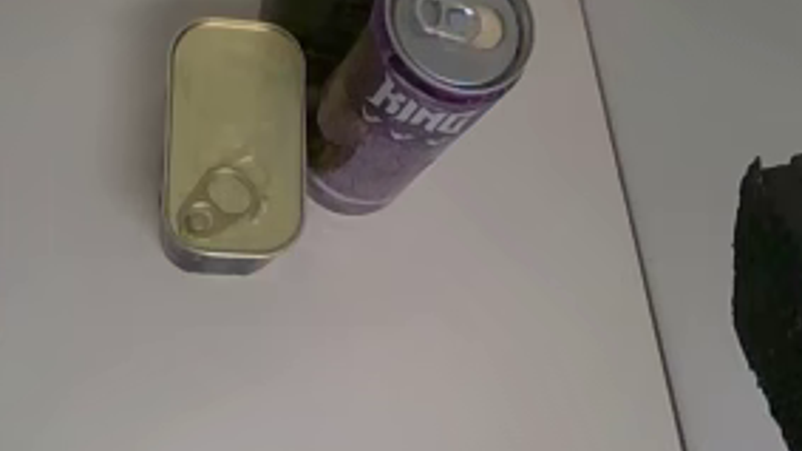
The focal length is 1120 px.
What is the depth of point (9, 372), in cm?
43.7
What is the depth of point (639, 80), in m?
0.547
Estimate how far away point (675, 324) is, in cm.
52.5
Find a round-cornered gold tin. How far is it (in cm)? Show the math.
Pixel: (233, 137)
Edges: (227, 269), (242, 20)
Span in the image = sqrt((242 - 227)^2 + (269 - 20)^2) = 249 px
Actual span: about 10.4 cm
Distance from the camera = focal length * actual span / span in the image = 1120 * 10.4 / 249 = 46.8 cm
